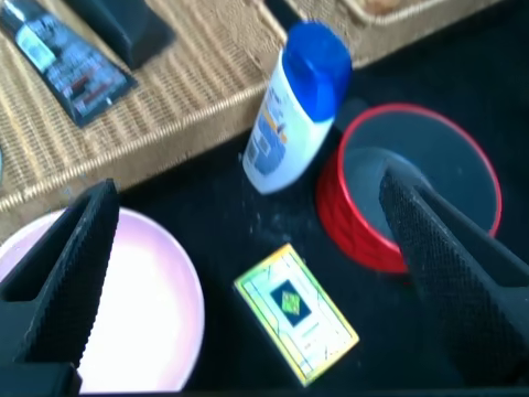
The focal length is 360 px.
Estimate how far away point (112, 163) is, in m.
0.284
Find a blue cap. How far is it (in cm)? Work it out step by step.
Location: (316, 61)
Edge pixels: (297, 24), (338, 107)
Apparent size = √((338 - 297)² + (107 - 24)²) = 93 px
True size ≈ 5.6 cm
Distance from the camera = focal length · true size / apparent size = 360 · 5.6 / 93 = 21.7 cm
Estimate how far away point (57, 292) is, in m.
0.077
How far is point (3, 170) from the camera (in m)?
0.324
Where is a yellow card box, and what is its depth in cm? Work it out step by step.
Location: (311, 332)
Edge pixels: (261, 261), (332, 364)
Apparent size = √((332 - 261)² + (364 - 261)²) = 125 px
True size ≈ 9.8 cm
Distance from the camera = focal length · true size / apparent size = 360 · 9.8 / 125 = 28.2 cm
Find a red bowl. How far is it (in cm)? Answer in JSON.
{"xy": [365, 243], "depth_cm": 29.4}
